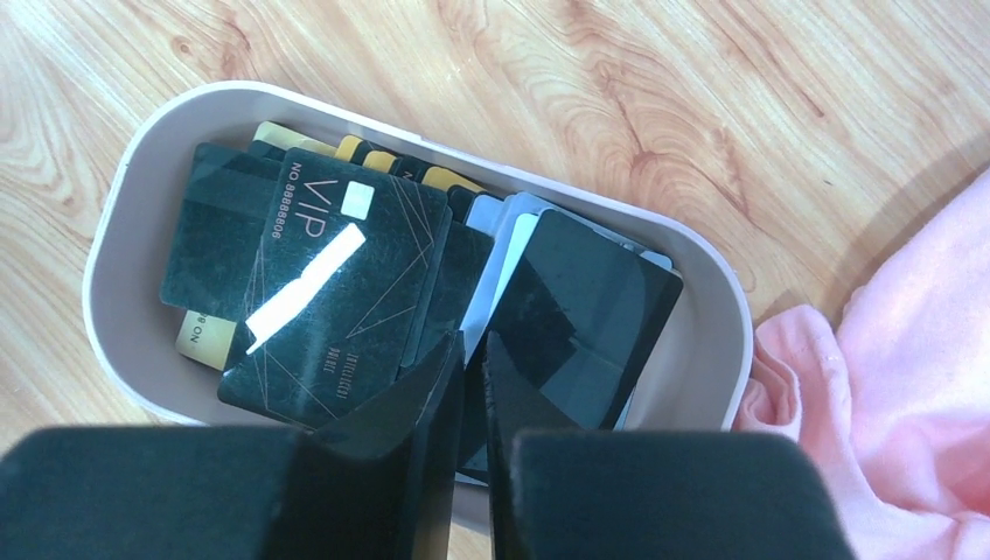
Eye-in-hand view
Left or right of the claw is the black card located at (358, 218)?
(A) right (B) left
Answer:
B
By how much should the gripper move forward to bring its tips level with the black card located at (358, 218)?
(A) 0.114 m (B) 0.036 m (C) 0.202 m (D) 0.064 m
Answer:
B
